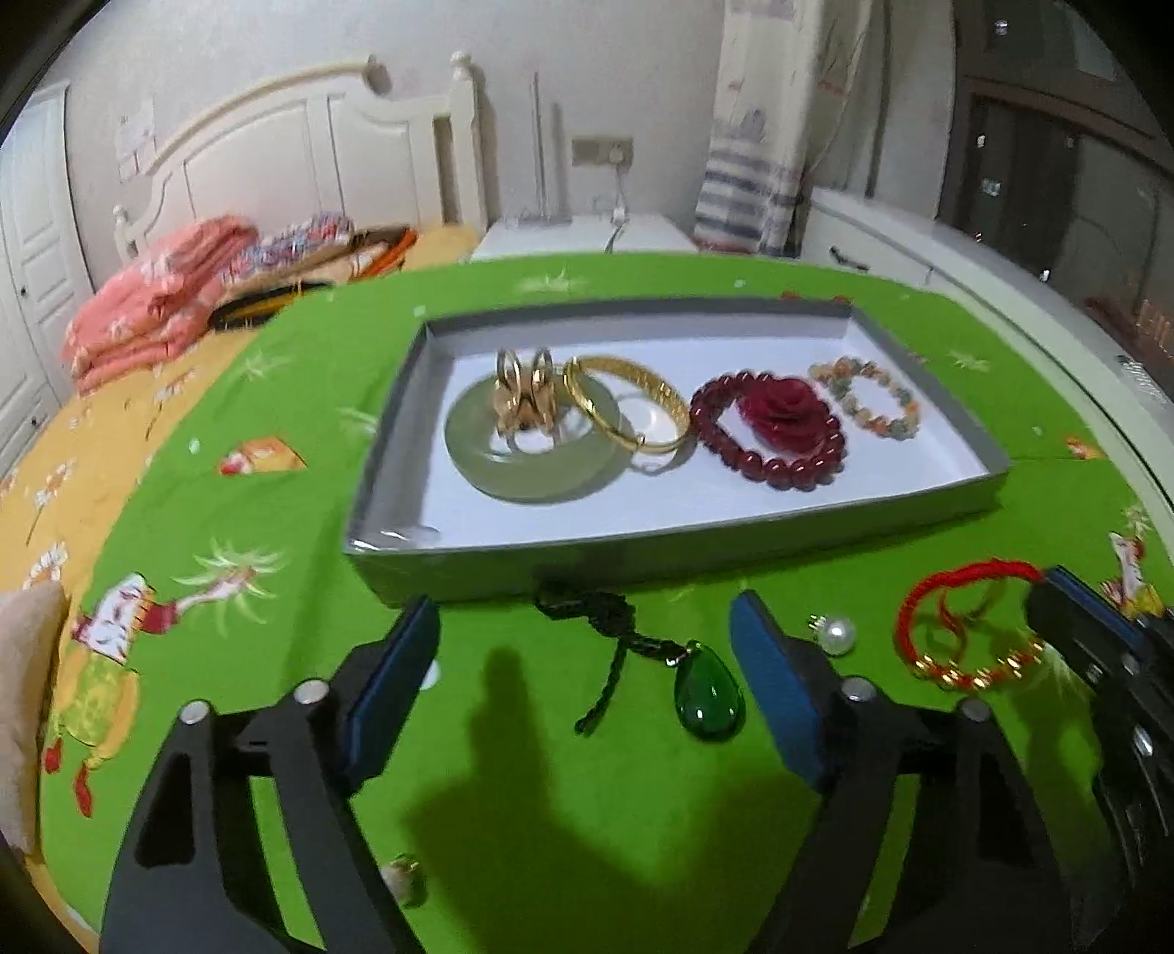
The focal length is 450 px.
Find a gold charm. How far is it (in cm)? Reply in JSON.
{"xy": [523, 398], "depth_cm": 20.1}
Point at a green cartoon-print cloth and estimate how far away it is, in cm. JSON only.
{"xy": [637, 836], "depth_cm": 9.8}
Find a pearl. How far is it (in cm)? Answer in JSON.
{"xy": [833, 630], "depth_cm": 13.0}
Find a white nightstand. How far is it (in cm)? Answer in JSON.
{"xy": [650, 233], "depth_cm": 101.2}
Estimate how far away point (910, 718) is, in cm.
6.1
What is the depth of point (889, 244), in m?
0.518
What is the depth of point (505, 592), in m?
0.150
